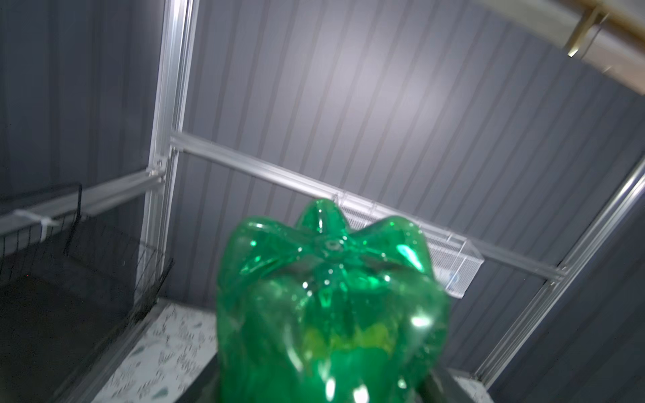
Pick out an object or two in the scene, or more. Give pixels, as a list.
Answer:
- black wire basket (87,251)

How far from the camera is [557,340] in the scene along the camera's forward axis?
69.5cm

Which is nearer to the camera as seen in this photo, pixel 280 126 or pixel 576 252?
pixel 280 126

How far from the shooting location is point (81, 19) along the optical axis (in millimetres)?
297

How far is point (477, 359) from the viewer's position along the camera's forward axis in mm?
854

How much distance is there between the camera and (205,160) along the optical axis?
1.858 ft

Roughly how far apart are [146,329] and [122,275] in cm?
14.8

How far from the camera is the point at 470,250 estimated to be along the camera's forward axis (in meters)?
0.637

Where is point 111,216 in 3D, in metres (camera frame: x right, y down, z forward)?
(-0.421, 0.028, 0.450)

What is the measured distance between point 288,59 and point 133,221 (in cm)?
49.7

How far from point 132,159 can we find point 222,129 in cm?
18.8

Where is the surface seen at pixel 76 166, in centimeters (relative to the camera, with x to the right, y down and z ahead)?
(-38.1, -5.2, 35.0)

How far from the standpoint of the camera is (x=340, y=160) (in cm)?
58.0

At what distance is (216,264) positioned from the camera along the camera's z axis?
66.9cm

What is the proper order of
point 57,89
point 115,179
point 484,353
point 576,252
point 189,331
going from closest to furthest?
point 57,89
point 115,179
point 189,331
point 576,252
point 484,353

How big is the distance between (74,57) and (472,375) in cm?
130.5

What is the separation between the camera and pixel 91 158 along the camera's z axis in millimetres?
371

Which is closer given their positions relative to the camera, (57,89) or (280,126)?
(57,89)
